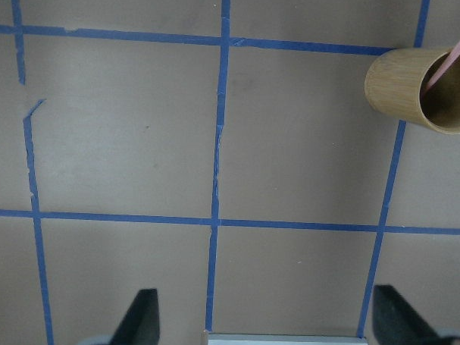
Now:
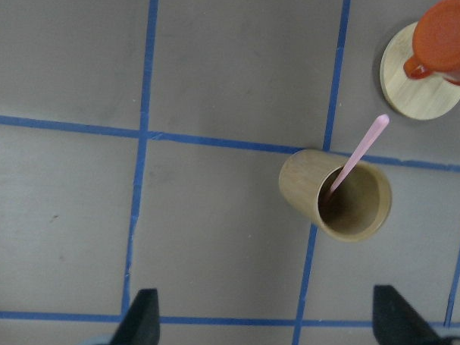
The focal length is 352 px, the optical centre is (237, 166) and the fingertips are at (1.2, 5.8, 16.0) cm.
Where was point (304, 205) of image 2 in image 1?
[401, 100]
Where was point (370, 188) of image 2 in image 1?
out of view
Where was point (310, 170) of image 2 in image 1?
[407, 62]
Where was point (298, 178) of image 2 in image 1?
[393, 74]
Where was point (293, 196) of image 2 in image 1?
[385, 95]
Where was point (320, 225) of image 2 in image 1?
[420, 119]
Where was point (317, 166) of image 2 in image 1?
[417, 57]
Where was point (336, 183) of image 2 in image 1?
[436, 75]
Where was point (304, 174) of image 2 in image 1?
[399, 68]
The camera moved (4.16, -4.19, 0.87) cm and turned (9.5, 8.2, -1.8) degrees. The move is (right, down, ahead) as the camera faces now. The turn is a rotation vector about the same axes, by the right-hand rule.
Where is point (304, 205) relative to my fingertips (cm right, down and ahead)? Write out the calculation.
In image 1: (401, 100)
Lens distortion: small
Corrected for the turn = (401, 100) rotated by (-9.5, -8.2, 1.8) degrees = (342, 165)
Shift in y = 165 − 205 = -40 px
Pixels from centre = 165 − 166 = -1 px
Depth = (focal length × move down − pixels from centre × move ahead) / shift = (352 × (-4.19) − (-1) × 0.87) / (-40) = (-1474.88 − (-0.87)) / (-40) = -1474.01 / (-40) = 36.9 cm
Right of the camera = (x − centre x) × depth / focal length = (304 − 237) × 36.9 / 352 = 7.0 cm
Down from the camera = (y − centre y) × depth / focal length = (205 − 166) × 36.9 / 352 = 4.1 cm
Offset = (right, down, depth) − fingertips = (7.0, 4.1, 36.9) − (1.2, 5.8, 16.0) = (5.8, -1.7, 20.9) cm
Between the fingers? no
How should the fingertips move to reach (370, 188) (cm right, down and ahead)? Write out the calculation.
In image 1: out of view, so can't triangulate
Depth by eye ≈ 37.9 cm
Right of the camera = (x − centre x) × depth / focal length = (370 − 237) × 37.9 / 352 = 14.3 cm
Down from the camera = (y − centre y) × depth / focal length = (188 − 166) × 37.9 / 352 = 2.4 cm
Offset = (right, down, depth) − fingertips = (14.3, 2.4, 37.9) − (1.2, 5.8, 16.0) = (13.1, -3.4, 21.9) cm
Between the fingers? no
